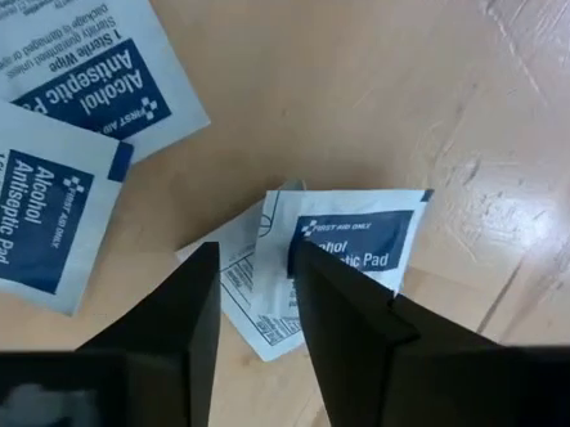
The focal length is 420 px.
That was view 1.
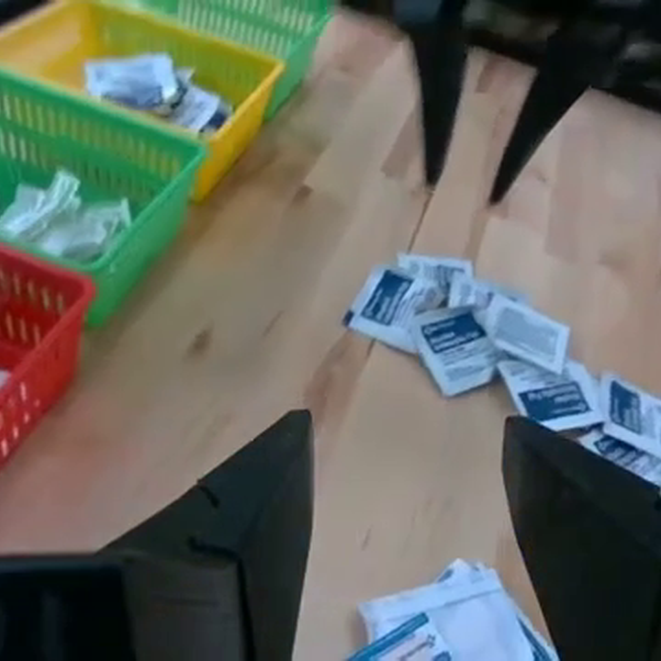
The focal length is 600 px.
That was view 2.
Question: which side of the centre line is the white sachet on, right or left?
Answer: Right.

